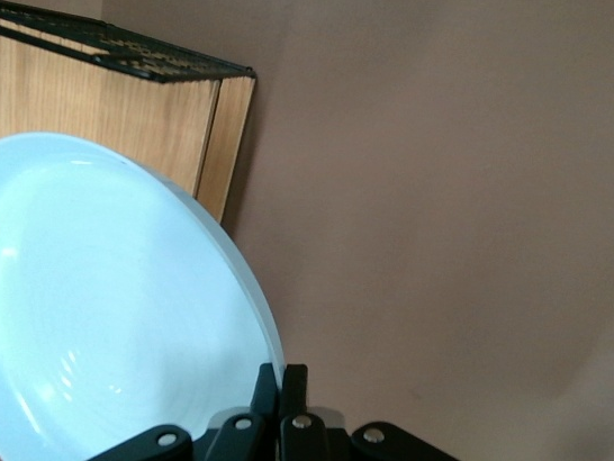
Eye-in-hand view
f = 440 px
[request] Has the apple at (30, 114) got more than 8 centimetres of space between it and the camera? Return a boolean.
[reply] Not found
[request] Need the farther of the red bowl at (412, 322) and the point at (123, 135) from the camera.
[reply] No red bowl visible
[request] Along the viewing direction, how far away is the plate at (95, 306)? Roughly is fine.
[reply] Around 18 centimetres
